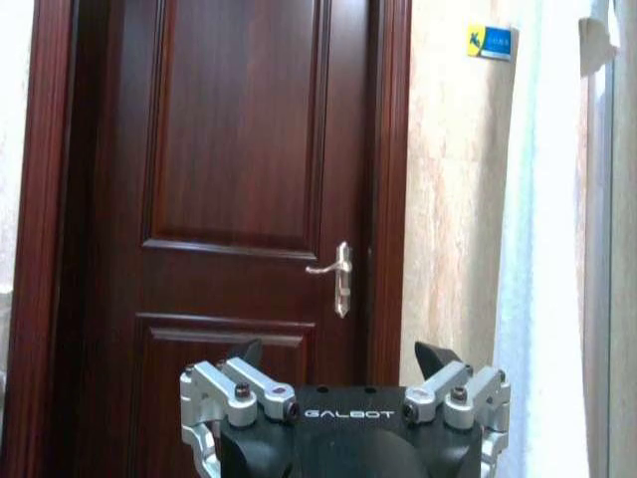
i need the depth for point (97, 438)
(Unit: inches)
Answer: 30.4 inches
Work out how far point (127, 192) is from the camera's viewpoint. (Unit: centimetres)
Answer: 80.2 centimetres
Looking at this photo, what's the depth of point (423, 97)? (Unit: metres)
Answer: 0.812 metres
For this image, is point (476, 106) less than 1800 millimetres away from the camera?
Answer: yes
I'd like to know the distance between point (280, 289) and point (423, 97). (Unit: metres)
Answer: 0.517 metres
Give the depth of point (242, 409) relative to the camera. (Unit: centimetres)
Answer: 13.3 centimetres
